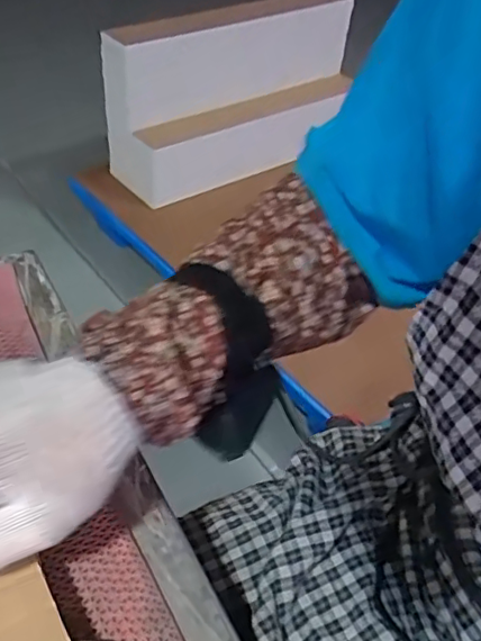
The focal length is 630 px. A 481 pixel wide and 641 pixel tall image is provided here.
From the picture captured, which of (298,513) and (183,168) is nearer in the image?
(298,513)

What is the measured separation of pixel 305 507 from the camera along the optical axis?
0.432 metres

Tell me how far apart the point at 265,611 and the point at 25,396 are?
199mm

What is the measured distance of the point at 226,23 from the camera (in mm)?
1495

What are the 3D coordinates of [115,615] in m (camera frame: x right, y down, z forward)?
(-0.065, 0.154, 0.313)

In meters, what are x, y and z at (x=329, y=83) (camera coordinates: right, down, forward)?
(0.237, -0.633, 1.762)

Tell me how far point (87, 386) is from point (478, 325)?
180mm

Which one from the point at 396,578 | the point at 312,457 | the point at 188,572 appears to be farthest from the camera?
the point at 312,457

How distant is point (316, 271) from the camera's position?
15.21 inches

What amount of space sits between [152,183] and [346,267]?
4.029ft

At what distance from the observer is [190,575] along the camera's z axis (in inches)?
13.22

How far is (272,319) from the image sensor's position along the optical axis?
1.209 feet

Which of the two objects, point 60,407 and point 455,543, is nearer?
point 60,407

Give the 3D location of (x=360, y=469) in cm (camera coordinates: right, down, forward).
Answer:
(8.9, 11.1, 46.6)

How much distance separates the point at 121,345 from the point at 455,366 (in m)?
0.160

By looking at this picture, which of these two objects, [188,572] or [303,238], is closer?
[188,572]

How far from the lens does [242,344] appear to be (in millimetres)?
350

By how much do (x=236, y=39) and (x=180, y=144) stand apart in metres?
0.271

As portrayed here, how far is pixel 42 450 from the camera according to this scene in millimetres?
275

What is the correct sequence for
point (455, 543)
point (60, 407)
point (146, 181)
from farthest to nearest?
point (146, 181), point (455, 543), point (60, 407)

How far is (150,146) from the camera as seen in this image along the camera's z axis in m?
1.490

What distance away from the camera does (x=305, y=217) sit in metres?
0.390

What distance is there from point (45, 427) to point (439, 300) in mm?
193
